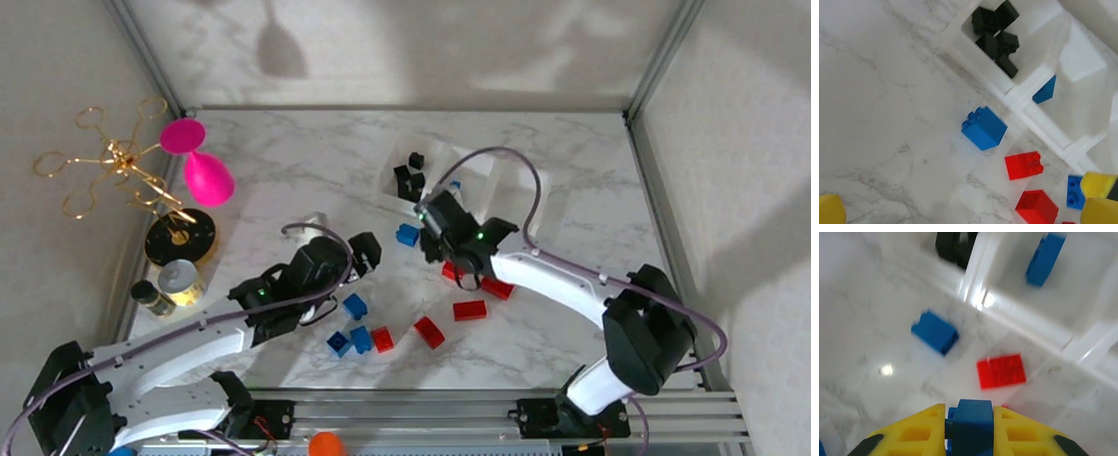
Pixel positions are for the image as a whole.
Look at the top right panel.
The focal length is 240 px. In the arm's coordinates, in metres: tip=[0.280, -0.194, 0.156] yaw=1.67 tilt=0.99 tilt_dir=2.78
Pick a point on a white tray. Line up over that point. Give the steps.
White tray: at (1024, 109)
Spot straight below the gripper: (869, 210)
Offset right in the image ≈ 0.167 m
Offset up in the image ≈ 0.129 m
Image right, in the arm's axes = (cos(yaw), sin(yaw)) = (cos(1.67), sin(1.67)) = (-0.099, 0.995)
Image up, in the arm's axes = (-sin(yaw), cos(yaw)) = (-0.995, -0.099)
Move = offset right × image right + offset up × image up = 0.167 × (-0.099, 0.995) + 0.129 × (-0.995, -0.099) = (-0.145, 0.153) m
New position = tip + move = (0.280, -0.194) + (-0.145, 0.153) = (0.135, -0.041) m
Distance to move = √((-0.145)² + 0.153²) = 0.211 m
Lined up before moving (within 0.02 m)? 0.211 ≥ 0.02, so no
